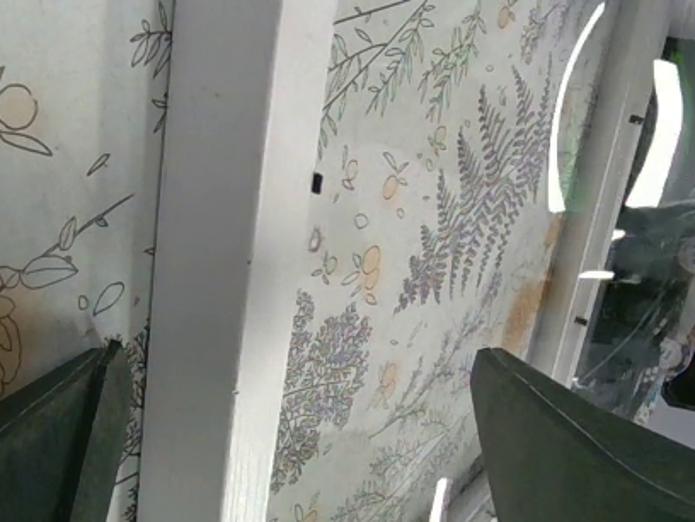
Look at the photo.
[request] The surface at x=619, y=340 — depth in centimetres? Reply in plain English.
[reply] 50.7 cm.
[request] The surface at x=150, y=417 — depth in centimetres? Reply in plain English.
[reply] 16.5 cm.
[request] The surface at x=293, y=278 — depth in centimetres? Reply in plain English.
[reply] 15.9 cm.
[request] The surface at x=637, y=386 — depth in centimetres? Reply in plain English.
[reply] 53.2 cm.
[request] The surface at x=484, y=82 — depth in centimetres? Reply in plain English.
[reply] 27.6 cm.
[request] The surface at x=315, y=237 — depth in centimetres? Reply in plain English.
[reply] 20.6 cm.
[request] need distance the surface at x=150, y=417 to the surface at x=619, y=340
I need it in centimetres. Reply in plain English.
[reply] Looks like 41.3 cm.
[request] does the surface at x=26, y=183 sit further than 8 cm away from the lens
[reply] Yes
